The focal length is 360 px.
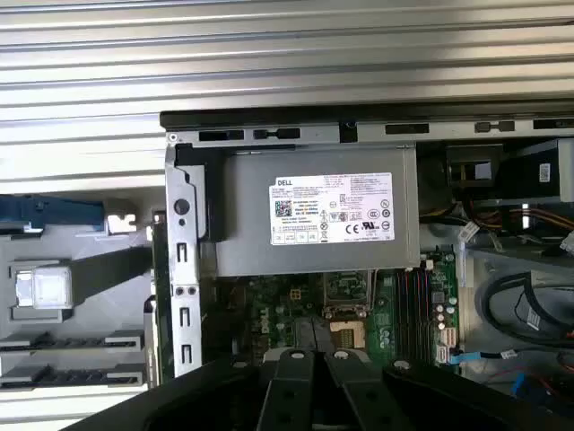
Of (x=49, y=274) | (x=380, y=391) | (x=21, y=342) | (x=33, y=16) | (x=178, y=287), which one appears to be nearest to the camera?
(x=380, y=391)

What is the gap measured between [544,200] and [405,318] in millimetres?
178

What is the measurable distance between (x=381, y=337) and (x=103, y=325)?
292 millimetres

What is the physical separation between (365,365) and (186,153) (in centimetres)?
15.6

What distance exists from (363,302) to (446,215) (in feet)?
0.407

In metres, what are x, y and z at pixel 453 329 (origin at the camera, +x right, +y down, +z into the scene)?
(0.169, 0.112, 0.359)

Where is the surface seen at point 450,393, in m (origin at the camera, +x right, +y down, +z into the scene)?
(0.043, 0.045, 0.092)

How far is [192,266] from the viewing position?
20.8cm

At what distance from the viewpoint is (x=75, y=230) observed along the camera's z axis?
14.47 inches

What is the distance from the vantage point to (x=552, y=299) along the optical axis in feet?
1.252

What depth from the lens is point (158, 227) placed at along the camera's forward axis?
0.992ft

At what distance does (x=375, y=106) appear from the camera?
8.37 inches

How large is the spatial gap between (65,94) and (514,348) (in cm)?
55.7

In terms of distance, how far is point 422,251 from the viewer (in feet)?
1.235

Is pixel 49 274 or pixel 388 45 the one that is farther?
pixel 388 45

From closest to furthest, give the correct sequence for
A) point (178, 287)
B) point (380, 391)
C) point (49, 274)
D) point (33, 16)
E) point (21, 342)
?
point (380, 391)
point (178, 287)
point (49, 274)
point (21, 342)
point (33, 16)

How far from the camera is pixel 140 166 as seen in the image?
1.231 ft

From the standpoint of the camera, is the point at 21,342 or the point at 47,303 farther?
the point at 21,342

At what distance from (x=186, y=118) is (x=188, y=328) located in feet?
0.404

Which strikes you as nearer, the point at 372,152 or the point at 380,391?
the point at 380,391

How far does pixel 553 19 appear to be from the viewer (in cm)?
37.3

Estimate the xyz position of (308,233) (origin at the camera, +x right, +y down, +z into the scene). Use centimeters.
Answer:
(1.3, 0.9, 22.3)

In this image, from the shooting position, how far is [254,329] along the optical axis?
14.39 inches
